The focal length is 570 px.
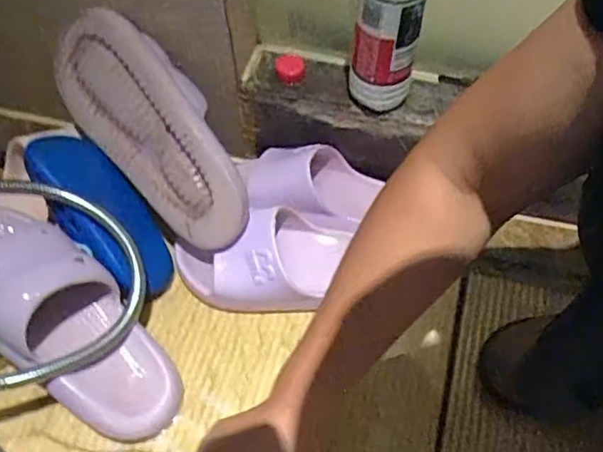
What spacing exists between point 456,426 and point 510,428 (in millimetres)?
52

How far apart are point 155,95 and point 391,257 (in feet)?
1.000

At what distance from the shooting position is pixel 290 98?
24.66 inches

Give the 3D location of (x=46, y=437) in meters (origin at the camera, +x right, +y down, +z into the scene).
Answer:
(-0.236, 0.197, 0.527)

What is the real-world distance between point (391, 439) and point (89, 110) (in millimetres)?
444

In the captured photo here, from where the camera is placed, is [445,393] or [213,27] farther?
[213,27]

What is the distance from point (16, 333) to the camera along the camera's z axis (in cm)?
48.7

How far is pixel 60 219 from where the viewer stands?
0.562 meters

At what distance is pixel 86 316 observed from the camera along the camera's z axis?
1.776ft

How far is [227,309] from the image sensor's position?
1.939 ft

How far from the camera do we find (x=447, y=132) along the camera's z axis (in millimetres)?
370

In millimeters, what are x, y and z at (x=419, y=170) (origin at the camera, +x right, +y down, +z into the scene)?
(78, -36, 381)

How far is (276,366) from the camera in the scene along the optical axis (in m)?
0.554

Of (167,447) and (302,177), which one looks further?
(302,177)

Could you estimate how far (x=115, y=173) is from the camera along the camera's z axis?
0.604 metres

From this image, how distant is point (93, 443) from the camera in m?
0.523

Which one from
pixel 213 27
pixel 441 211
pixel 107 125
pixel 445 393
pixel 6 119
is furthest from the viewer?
pixel 6 119

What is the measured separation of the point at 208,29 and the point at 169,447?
46.0cm

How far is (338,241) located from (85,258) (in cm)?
25.0

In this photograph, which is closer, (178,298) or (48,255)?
(48,255)

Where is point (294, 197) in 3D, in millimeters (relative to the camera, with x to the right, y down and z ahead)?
(-7, -29, 643)

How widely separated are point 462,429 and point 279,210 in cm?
27.9

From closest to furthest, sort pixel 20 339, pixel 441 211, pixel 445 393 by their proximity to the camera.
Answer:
pixel 441 211, pixel 20 339, pixel 445 393
